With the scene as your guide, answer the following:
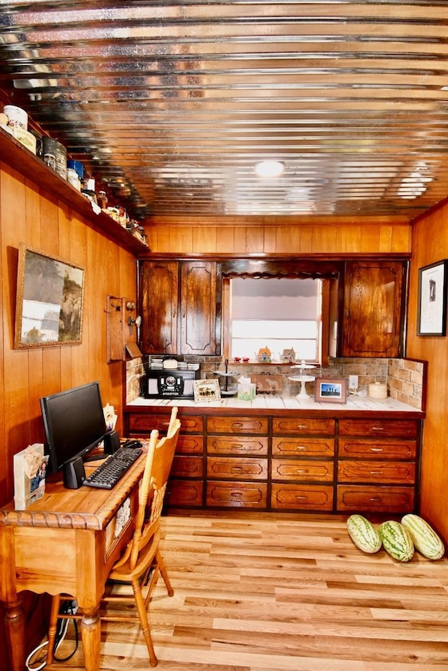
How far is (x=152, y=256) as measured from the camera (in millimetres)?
3384

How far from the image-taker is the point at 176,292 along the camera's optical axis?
11.2ft

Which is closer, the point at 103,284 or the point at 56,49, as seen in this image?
the point at 56,49

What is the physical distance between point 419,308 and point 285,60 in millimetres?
2357

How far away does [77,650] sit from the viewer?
5.50 feet

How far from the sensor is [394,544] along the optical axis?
2349 millimetres

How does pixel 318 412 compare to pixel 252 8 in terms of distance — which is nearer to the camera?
pixel 252 8

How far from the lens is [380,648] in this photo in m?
1.65

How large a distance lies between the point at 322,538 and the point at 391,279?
8.01 ft

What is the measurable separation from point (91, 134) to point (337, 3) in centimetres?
137

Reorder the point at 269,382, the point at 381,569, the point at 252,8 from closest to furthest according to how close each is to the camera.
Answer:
the point at 252,8 < the point at 381,569 < the point at 269,382

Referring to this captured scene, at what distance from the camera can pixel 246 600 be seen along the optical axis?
1.97 metres

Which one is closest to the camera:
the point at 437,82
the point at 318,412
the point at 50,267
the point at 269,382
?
the point at 437,82

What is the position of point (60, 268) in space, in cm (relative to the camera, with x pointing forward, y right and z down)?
(193, -93, -38)

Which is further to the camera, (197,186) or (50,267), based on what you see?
(197,186)

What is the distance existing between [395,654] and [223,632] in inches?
35.5

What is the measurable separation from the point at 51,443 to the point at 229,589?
4.93 ft

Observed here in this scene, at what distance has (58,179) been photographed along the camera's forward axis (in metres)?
1.73

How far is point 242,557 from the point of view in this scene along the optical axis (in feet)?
7.77

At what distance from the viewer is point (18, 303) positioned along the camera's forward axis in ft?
5.20

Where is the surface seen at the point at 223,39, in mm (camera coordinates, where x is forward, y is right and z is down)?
(1283, 0, -1099)

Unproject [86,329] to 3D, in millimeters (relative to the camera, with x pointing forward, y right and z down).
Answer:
(2331, -959, -38)

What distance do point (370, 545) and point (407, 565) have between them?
27 cm
